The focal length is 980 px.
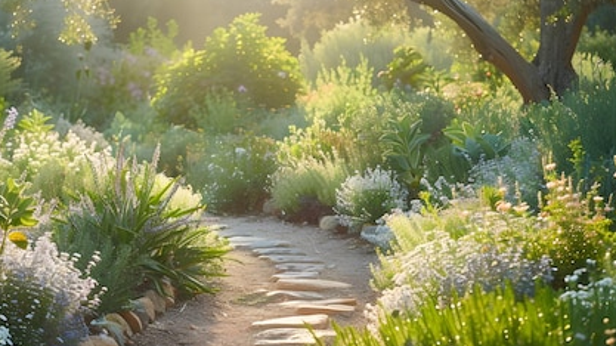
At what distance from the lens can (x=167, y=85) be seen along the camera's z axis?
16202mm

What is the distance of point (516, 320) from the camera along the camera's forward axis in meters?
3.61

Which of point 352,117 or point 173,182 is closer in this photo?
point 173,182

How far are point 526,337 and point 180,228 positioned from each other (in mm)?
3860

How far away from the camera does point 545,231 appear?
5015 mm

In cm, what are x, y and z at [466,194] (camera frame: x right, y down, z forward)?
(126, 17, 798)

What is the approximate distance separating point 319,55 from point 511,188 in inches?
573

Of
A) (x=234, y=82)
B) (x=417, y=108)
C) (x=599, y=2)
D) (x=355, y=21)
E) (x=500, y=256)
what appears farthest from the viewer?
(x=355, y=21)

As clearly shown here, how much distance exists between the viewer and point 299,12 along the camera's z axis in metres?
27.3

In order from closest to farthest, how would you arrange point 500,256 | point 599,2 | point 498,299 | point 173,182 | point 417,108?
point 498,299
point 500,256
point 173,182
point 599,2
point 417,108

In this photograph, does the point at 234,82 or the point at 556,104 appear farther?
the point at 234,82

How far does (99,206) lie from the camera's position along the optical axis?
6832 millimetres

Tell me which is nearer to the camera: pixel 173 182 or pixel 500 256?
pixel 500 256

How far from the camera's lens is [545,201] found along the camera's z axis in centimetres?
647

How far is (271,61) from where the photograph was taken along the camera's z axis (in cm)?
1635

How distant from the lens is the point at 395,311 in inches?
196

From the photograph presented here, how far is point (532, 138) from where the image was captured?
8.15 metres

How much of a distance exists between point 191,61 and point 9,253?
464 inches

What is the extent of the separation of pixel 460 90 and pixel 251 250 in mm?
6513

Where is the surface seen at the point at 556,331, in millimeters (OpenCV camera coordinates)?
(875, 562, 3517)

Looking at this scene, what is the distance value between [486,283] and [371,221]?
472 centimetres

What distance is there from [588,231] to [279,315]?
235 centimetres

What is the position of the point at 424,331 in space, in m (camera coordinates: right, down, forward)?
(0.43, 0.59, 3.66)
